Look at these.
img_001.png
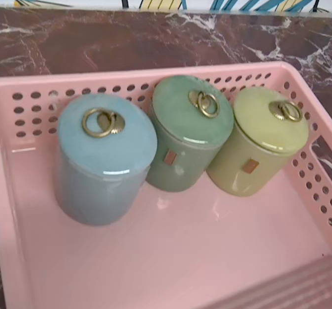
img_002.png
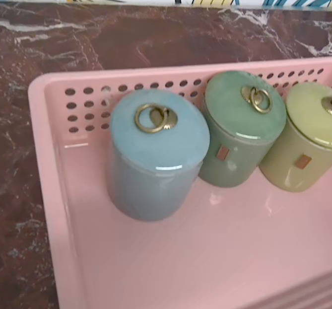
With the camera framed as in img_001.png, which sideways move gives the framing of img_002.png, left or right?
left
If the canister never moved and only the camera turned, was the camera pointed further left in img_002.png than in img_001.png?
yes
